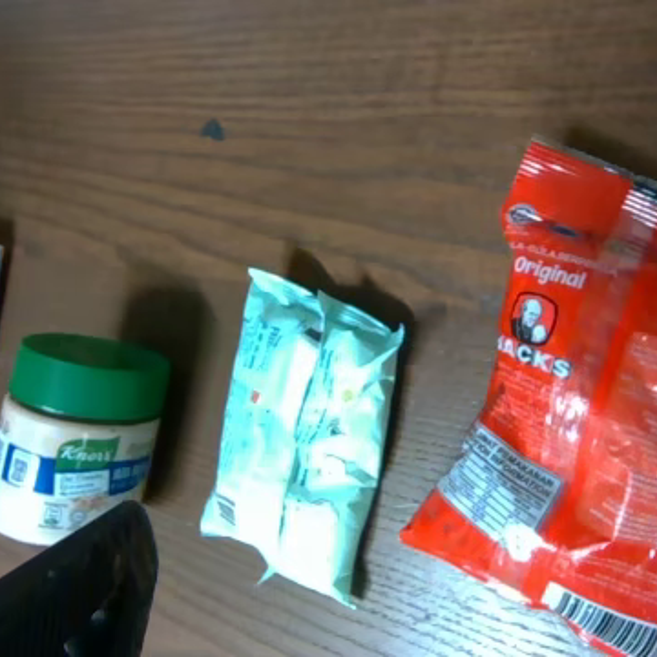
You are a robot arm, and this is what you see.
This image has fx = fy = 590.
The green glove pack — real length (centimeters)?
~11.8 cm.
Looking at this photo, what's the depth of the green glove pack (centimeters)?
~24.0 cm.
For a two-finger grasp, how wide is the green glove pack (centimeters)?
~6.8 cm.
